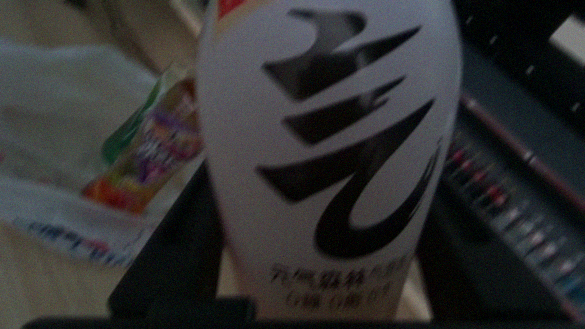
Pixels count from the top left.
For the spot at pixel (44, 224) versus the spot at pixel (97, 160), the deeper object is the spot at pixel (97, 160).
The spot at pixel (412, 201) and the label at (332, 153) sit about 0.025 meters from each other.
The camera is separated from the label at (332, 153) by 0.064 meters.
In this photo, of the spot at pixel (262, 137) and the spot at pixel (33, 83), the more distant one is the spot at pixel (33, 83).
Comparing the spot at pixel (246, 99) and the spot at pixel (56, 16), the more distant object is the spot at pixel (56, 16).
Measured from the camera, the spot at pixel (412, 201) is 0.075 meters away.
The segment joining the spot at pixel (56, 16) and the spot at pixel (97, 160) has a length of 0.385 meters.
